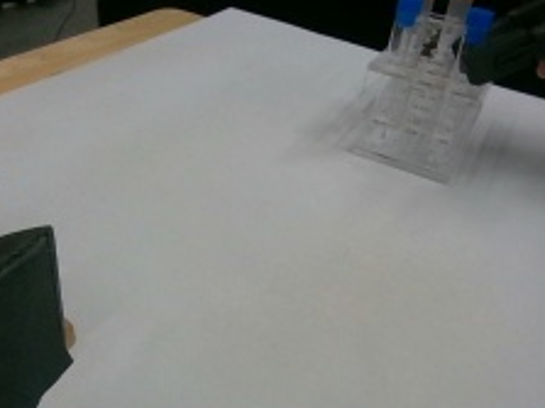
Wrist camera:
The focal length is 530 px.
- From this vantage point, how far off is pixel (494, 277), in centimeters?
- From the viewpoint of this photo, pixel (494, 277) is 31.6 cm away.
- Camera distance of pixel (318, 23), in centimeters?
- The depth of pixel (318, 23) is 115.1 cm.
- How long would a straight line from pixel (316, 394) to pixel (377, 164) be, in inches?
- Pixel (316, 394) and pixel (377, 164) sit about 8.5 in from each other.
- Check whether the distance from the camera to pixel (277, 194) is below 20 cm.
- No.
